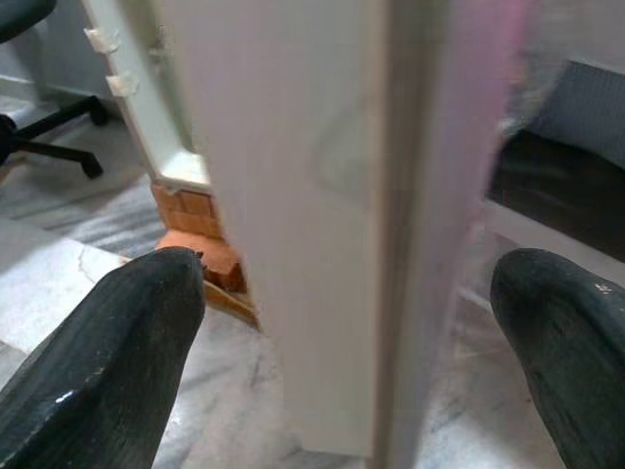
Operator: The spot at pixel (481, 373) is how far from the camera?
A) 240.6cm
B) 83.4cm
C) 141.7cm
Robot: B
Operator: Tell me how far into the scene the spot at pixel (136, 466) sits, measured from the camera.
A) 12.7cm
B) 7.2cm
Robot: B
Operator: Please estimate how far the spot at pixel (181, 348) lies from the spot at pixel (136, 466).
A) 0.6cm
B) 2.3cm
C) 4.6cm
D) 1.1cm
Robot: B
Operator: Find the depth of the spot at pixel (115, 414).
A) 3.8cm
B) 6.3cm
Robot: B
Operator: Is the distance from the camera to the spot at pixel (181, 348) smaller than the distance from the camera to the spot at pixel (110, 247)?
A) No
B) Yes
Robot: B
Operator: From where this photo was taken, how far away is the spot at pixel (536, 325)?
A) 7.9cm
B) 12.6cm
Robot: A
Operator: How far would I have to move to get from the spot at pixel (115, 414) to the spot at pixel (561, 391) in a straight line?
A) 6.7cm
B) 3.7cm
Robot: A
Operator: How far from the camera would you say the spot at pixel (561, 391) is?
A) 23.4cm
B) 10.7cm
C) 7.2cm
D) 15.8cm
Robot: C
